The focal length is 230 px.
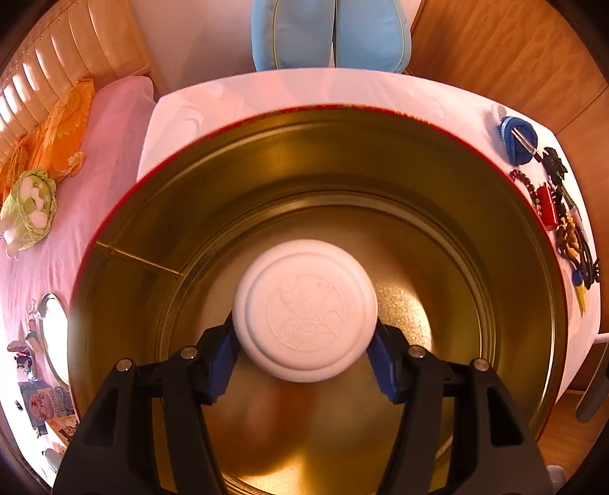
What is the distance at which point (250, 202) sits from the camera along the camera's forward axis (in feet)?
0.43

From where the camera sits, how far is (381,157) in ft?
0.37

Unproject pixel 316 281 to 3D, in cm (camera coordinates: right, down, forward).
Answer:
(0.5, 1.2, 8.5)

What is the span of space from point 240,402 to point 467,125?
348mm

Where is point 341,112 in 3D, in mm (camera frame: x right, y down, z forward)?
(16, -57, 83)

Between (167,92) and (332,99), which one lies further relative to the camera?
(167,92)

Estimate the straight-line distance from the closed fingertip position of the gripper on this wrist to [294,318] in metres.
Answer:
0.05

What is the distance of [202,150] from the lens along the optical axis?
7.8 centimetres

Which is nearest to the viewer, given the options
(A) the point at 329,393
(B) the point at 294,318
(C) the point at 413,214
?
(B) the point at 294,318

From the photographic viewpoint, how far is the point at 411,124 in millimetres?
85

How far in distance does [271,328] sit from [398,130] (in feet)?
0.33

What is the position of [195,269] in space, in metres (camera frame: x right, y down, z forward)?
(-0.068, 0.012, 0.137)

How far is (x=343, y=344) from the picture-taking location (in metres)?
0.08

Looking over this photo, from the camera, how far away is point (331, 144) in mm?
105

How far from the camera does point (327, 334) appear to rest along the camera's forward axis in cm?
8.0

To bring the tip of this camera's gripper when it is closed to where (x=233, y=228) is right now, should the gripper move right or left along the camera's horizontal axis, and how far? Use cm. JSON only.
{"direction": "left", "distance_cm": 4.2}

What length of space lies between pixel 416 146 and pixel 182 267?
0.15m

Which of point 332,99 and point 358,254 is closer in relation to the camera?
point 358,254

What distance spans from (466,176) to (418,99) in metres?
0.17

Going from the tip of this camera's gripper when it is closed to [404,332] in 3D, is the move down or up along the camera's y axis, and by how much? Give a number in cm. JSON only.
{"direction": "down", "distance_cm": 2.0}

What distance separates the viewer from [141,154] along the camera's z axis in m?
0.17

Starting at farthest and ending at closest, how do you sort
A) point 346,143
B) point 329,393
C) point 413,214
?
point 413,214, point 329,393, point 346,143

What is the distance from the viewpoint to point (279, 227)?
149 millimetres

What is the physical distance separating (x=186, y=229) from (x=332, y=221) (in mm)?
90

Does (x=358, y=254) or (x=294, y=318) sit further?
(x=358, y=254)

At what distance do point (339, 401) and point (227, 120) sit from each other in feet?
0.76

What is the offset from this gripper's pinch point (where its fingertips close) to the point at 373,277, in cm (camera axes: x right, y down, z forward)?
(4.6, -1.7, 1.4)
